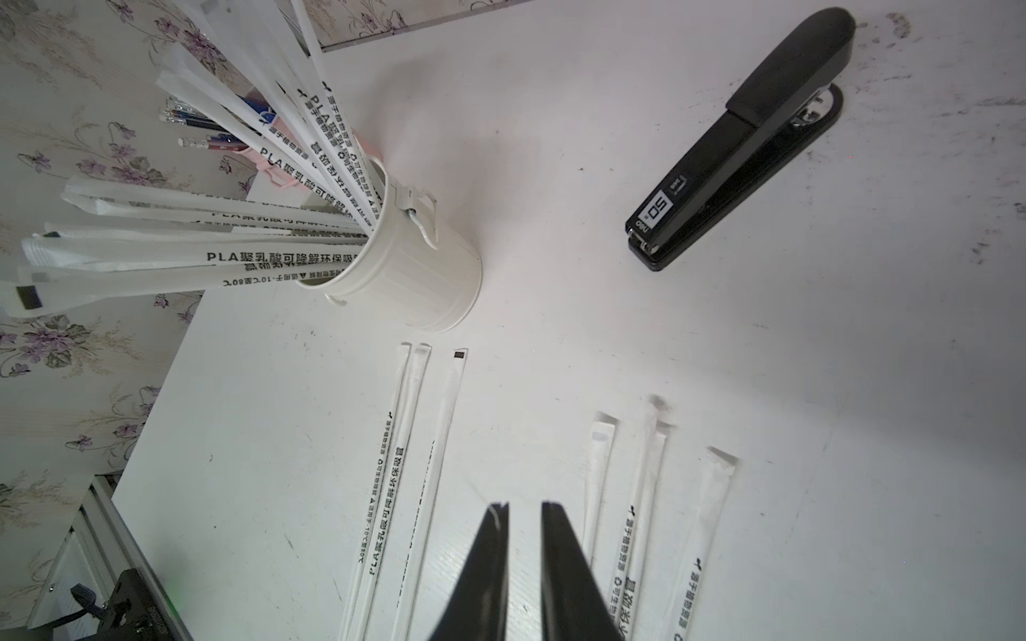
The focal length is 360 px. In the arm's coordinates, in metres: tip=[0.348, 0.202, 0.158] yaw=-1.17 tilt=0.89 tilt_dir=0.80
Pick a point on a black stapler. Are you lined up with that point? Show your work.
Black stapler: pixel (785, 105)
Going straight down, the gripper lands at: (624, 483)
Gap right in the picture ≈ 0.112 m
Gap up in the picture ≈ 0.184 m
Picture right, in the arm's axes = (cos(yaw), sin(yaw)) = (cos(-1.17), sin(-1.17)) = (0.390, -0.921)
Picture up, in the arm's axes = (-sin(yaw), cos(yaw)) = (0.921, 0.390)
Move = gap right × picture right + gap up × picture up = 0.112 × (0.390, -0.921) + 0.184 × (0.921, 0.390) = (0.213, -0.031) m
New position = tip + move = (0.348, 0.202) + (0.213, -0.031) = (0.561, 0.171) m
Length of the move = √(0.213² + (-0.031)²) = 0.215 m
Lined up (within 0.02 m)? 0.215 ≥ 0.02, so no
